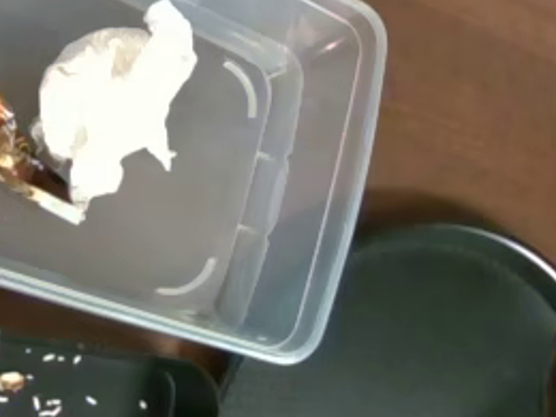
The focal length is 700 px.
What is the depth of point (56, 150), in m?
0.353
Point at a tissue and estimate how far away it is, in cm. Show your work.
Position in the image: (120, 69)
Opposite edges: (44, 142), (190, 71)
Span in pixels = √((190 − 44)² + (142 − 71)²) = 162 px
Real span ≈ 8.6 cm
Depth = focal length × real span ÷ span in pixels = 700 × 8.6 ÷ 162 = 37.2 cm
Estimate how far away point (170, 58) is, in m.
0.372
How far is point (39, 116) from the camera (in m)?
0.363
